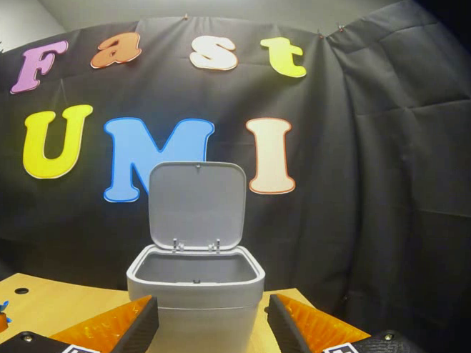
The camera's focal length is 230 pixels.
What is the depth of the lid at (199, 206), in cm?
47.7
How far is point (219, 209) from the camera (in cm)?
46.8
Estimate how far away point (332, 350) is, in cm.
6.6
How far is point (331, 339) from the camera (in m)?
0.082
